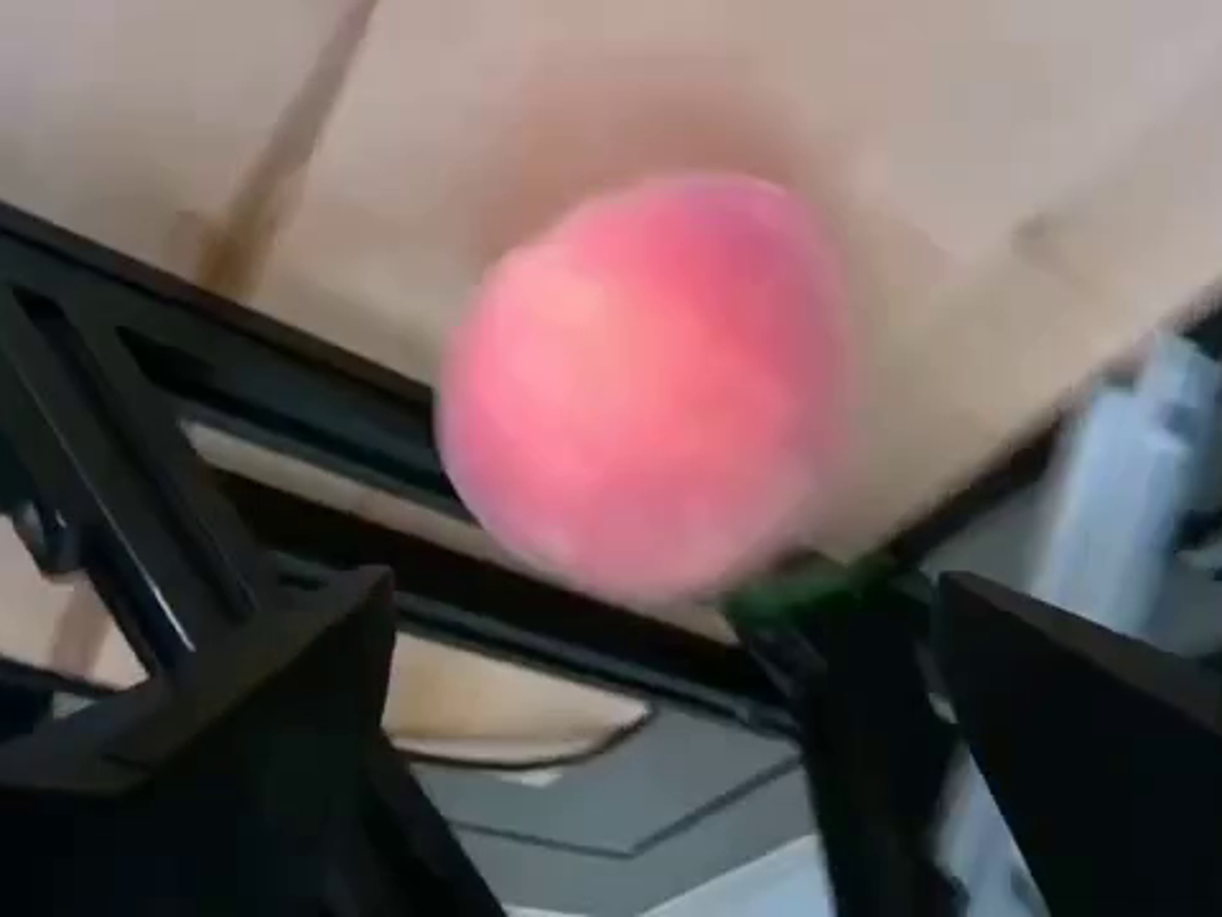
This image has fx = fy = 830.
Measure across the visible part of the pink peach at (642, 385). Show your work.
Real size ≈ 7.8 cm
Endpoints: (642, 182), (642, 602)
Size in the image = 602 - 182 = 420 px
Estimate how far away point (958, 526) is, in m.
0.24
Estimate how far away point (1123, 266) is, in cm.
19.3
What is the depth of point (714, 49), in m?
0.15
